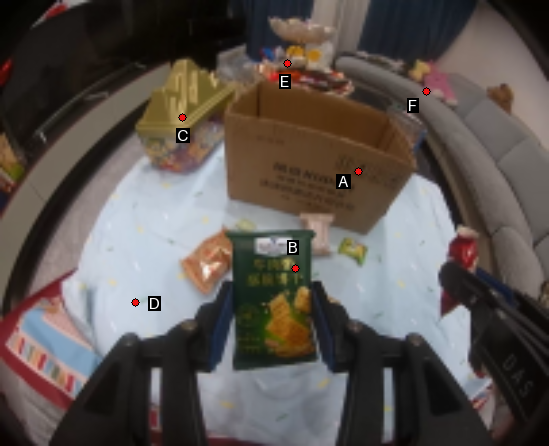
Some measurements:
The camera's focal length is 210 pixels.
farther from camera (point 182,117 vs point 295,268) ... point 182,117
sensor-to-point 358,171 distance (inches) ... 8.8
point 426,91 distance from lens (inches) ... 50.4
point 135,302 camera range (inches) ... 9.0
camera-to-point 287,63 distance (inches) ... 20.3
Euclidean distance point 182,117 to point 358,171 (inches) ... 10.7
